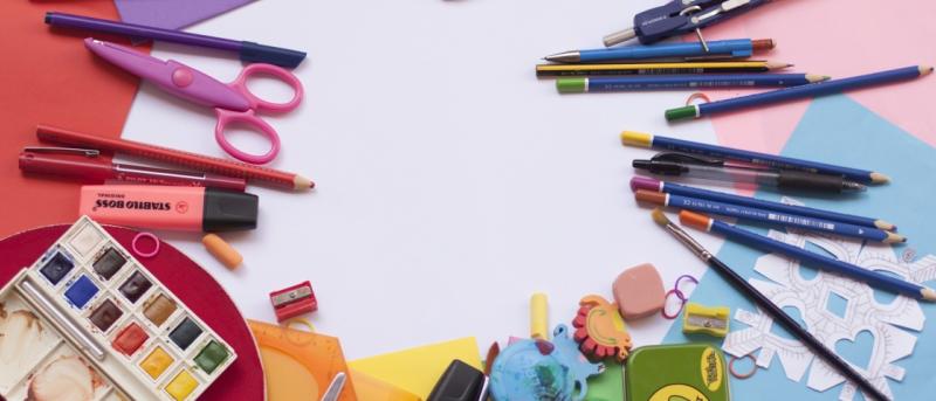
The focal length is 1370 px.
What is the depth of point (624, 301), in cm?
84.6
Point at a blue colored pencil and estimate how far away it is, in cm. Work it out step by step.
Pixel: (768, 215)
Edge pixels: (634, 194), (906, 241)
Size in pixels = sqrt((906 - 634)**2 + (241 - 194)**2) = 276 px
Actual size ~ 17.5 cm
Depth = focal length * actual size / size in pixels = 1370 * 17.5 / 276 = 86.9 cm
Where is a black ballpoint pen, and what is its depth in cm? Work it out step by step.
Pixel: (743, 174)
Edge pixels: (633, 163), (862, 188)
Size in pixels = sqrt((862 - 633)**2 + (188 - 163)**2) = 230 px
Actual size ~ 14.8 cm
Depth = focal length * actual size / size in pixels = 1370 * 14.8 / 230 = 88.2 cm
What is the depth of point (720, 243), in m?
0.878
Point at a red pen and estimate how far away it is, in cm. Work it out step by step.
Pixel: (114, 171)
Edge pixels: (20, 157), (245, 185)
Size in pixels = sqrt((245 - 20)**2 + (185 - 157)**2) = 227 px
Actual size ~ 13.9 cm
Depth = focal length * actual size / size in pixels = 1370 * 13.9 / 227 = 83.9 cm
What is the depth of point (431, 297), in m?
0.851
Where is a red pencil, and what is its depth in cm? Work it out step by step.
Pixel: (174, 158)
Edge pixels: (36, 130), (312, 184)
Size in pixels = sqrt((312 - 36)**2 + (184 - 130)**2) = 281 px
Actual size ~ 17.4 cm
Depth = focal length * actual size / size in pixels = 1370 * 17.4 / 281 = 84.8 cm
